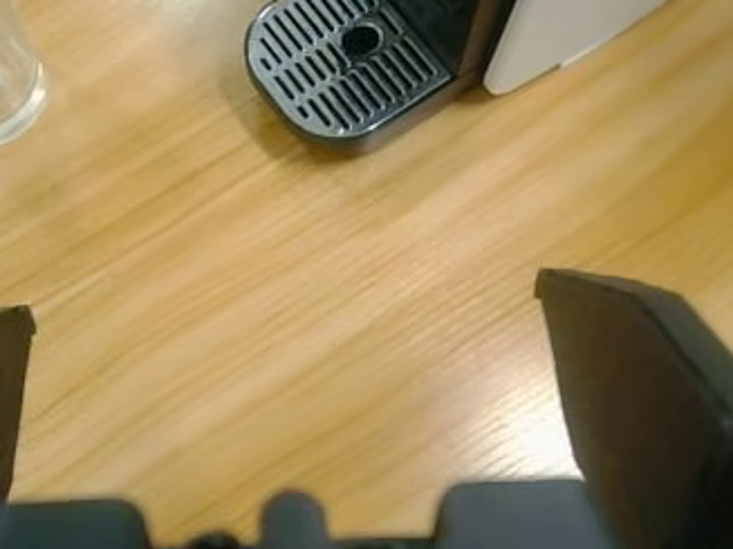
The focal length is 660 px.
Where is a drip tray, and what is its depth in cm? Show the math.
Pixel: (339, 61)
Endpoints: (281, 109), (395, 12)
Size in pixels = √((395 − 281)² + (109 − 12)²) = 150 px
Physical size ≈ 7.2 cm
Distance from the camera = focal length × physical size ÷ size in pixels = 660 × 7.2 ÷ 150 = 31.7 cm
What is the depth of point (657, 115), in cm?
33.0
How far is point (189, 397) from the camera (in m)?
0.300
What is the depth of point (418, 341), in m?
0.305
